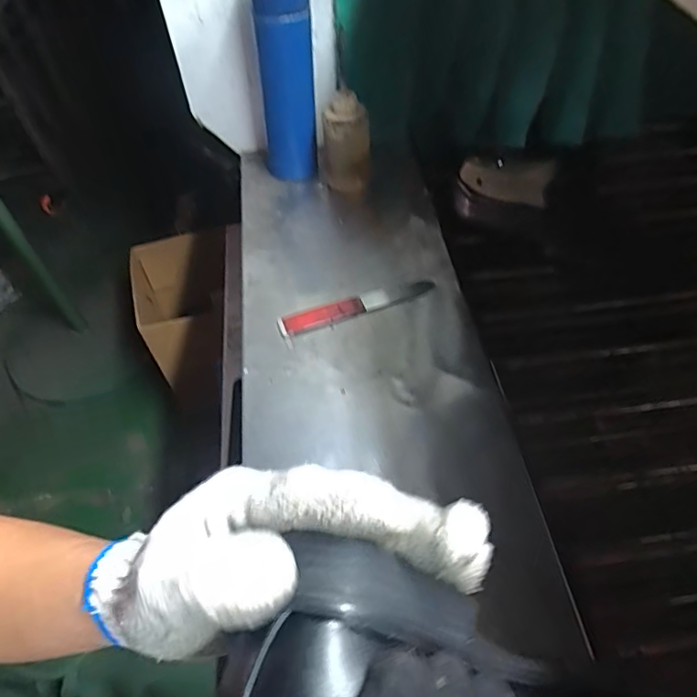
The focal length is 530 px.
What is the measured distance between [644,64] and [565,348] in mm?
402

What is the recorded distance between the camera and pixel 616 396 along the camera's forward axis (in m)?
0.51

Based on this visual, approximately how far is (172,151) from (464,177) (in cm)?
139.6

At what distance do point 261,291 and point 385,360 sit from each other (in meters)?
0.17

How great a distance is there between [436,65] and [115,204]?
1.51 metres

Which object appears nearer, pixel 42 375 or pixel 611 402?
pixel 611 402

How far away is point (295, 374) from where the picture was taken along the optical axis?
0.50m

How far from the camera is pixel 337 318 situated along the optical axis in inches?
21.19

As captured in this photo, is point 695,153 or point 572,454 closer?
point 572,454

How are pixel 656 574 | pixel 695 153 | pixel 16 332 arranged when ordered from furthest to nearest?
pixel 16 332
pixel 695 153
pixel 656 574

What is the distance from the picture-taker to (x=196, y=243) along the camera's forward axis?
117.0cm

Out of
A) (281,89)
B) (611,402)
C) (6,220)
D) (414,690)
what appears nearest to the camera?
(414,690)

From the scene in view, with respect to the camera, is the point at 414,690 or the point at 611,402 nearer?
the point at 414,690

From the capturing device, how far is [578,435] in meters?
0.50

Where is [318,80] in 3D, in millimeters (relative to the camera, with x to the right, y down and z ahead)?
(-36, -323, 636)

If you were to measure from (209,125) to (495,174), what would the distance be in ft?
1.22

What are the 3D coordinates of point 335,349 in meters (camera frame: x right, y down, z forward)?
(-0.013, 0.001, 0.514)

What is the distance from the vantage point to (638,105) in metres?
0.69

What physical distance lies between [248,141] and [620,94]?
48.9cm

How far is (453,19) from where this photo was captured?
2.105 ft

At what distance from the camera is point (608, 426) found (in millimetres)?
499

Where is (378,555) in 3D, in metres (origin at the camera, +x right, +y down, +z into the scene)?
(0.011, 0.080, 0.205)

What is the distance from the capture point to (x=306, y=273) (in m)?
0.58
